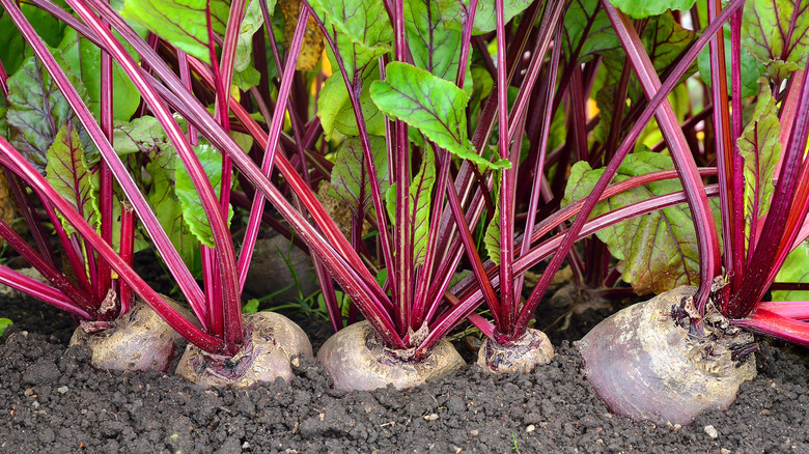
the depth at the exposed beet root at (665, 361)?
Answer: Depth: 51.7 cm.
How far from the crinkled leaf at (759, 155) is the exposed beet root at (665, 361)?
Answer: Roughly 12.6 cm in a straight line.
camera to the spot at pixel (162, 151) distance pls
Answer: Looks like 55.1 cm.
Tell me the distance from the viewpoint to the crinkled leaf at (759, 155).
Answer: 48.2 cm.
